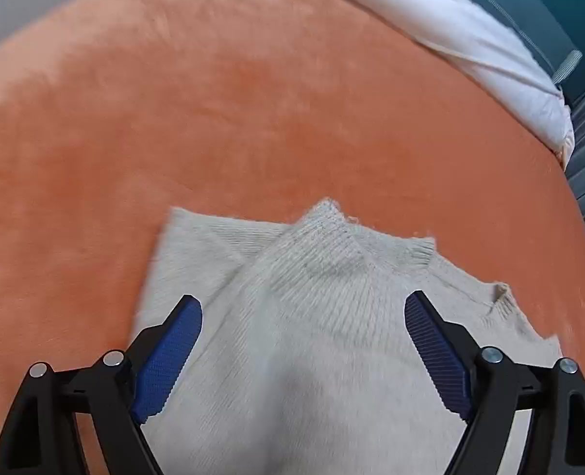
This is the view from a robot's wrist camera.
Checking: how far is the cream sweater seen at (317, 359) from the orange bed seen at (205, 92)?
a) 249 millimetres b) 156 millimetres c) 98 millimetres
a)
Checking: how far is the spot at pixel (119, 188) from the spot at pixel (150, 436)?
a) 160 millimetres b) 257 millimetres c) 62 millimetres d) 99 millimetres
a)
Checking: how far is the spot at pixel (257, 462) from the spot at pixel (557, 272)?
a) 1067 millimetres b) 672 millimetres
b)
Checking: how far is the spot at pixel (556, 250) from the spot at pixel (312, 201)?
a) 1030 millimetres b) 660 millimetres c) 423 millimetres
b)
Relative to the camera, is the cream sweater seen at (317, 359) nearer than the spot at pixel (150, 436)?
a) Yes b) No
b)
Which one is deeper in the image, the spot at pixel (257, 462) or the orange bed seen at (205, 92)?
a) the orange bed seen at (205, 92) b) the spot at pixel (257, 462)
a)
